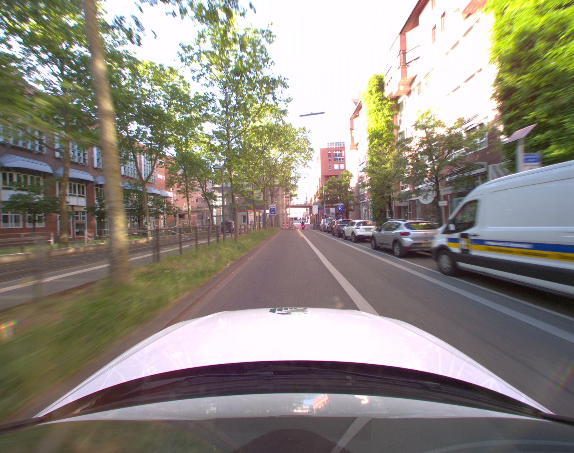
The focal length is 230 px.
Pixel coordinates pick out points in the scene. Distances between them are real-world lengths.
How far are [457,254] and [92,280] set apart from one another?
8.58 m

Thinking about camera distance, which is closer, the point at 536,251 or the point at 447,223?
the point at 536,251

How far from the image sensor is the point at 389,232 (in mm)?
10340

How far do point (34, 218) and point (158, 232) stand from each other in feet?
86.3

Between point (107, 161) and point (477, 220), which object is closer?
point (107, 161)

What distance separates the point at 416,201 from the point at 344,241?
12.5 meters

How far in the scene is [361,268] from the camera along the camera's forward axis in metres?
7.52

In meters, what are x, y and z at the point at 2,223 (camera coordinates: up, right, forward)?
(0.28, -28.71, 23.06)

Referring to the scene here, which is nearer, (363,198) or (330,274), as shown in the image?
(330,274)

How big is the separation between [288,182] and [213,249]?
134ft

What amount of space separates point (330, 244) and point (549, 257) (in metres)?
11.5

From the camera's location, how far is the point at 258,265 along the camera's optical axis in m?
8.25

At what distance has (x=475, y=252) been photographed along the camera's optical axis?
5.35 m

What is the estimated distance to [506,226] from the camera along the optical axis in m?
4.55

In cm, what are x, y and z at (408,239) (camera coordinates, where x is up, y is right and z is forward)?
(-51, 473, 906)

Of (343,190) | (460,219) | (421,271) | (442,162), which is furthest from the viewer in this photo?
(343,190)

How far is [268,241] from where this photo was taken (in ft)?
58.1

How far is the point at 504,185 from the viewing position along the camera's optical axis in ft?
15.1

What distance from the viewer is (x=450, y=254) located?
6.20m

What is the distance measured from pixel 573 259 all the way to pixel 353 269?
14.7 feet

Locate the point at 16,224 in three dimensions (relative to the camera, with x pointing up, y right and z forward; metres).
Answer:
(0.18, -28.78, 24.39)

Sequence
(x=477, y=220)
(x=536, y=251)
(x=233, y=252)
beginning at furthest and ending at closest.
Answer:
(x=233, y=252) > (x=477, y=220) > (x=536, y=251)

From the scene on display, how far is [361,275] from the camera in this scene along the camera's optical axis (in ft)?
21.4
